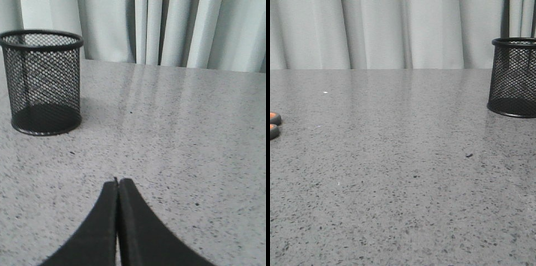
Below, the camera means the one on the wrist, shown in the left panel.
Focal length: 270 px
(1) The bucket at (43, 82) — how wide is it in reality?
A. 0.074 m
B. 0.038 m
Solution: A
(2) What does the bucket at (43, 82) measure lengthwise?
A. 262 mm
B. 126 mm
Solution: B
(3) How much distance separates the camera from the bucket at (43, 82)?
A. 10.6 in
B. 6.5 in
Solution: A
